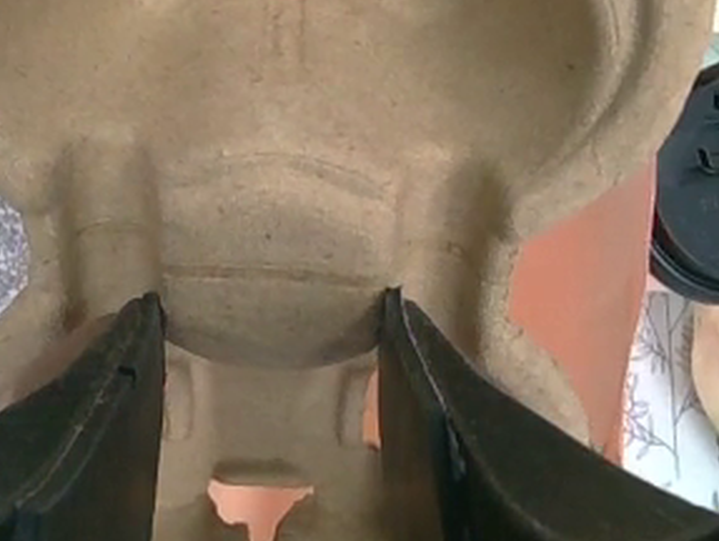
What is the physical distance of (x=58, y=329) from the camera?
141 millimetres

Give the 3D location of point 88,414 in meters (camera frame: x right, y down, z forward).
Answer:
(-0.027, 0.014, 0.098)

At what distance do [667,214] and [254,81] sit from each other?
0.889 ft

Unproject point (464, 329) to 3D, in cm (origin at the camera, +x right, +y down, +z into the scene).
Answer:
(1.5, 0.9, 14.9)

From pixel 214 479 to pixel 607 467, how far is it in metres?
0.090

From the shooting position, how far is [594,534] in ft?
0.227

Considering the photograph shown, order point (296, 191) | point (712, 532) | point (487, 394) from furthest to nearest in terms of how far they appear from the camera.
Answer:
point (296, 191) > point (487, 394) > point (712, 532)

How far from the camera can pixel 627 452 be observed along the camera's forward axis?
490 mm

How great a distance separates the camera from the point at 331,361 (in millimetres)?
153

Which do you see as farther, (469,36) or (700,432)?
(700,432)

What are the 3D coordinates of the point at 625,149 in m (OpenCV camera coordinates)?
(0.034, -0.016, 0.129)

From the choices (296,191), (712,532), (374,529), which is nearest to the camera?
(712,532)

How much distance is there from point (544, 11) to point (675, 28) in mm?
20

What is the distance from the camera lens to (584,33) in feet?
0.412

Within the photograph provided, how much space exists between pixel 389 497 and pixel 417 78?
60 mm

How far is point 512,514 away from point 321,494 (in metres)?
0.099

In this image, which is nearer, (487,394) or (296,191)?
(487,394)

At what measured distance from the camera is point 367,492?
0.546 feet

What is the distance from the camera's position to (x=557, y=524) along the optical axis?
73 mm

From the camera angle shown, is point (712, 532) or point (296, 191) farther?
point (296, 191)

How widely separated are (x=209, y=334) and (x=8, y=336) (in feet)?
0.096

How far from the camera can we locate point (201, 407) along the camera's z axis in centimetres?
15.9

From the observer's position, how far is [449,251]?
146mm
